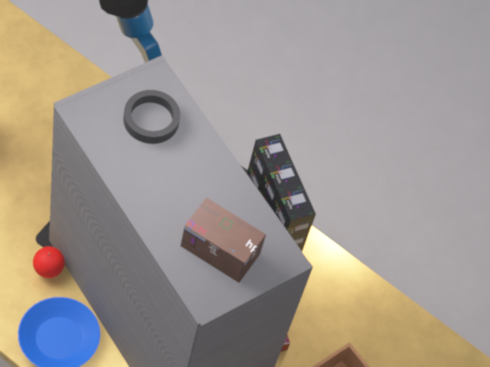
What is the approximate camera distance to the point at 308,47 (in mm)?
4265

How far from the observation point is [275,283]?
2.399 meters

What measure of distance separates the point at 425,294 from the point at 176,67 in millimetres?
992

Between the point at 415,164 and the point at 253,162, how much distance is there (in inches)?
52.54

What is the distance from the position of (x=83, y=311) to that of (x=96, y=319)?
0.104 feet

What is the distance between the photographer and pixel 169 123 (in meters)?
2.536

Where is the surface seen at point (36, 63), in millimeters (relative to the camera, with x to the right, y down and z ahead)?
(-469, -270, 3177)

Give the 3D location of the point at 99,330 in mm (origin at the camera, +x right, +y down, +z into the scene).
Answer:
(-293, 296, 2839)

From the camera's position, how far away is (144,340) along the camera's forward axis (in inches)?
104.65

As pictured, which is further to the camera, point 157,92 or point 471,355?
point 471,355

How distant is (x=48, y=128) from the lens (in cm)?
309.5

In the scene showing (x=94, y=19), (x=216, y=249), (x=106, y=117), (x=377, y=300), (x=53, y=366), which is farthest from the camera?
(x=94, y=19)

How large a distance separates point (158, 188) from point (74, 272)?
49.8 centimetres

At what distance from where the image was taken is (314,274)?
9.838 ft

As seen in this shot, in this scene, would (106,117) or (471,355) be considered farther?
(471,355)

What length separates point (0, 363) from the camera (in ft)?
11.864

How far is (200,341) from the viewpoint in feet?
7.881
